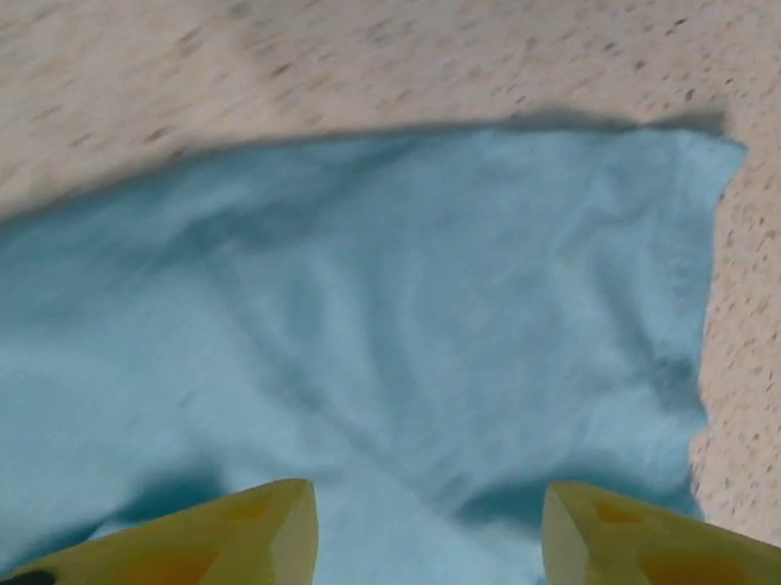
Please check if the fingers are aligned to the fabric at column 429, row 324 within 2 centimeters.
a: Yes b: No
b
After a 20 centimeters push forward along its pointing axis, is the end effector still shy of the fabric at column 429, row 324?
a: No b: Yes
a
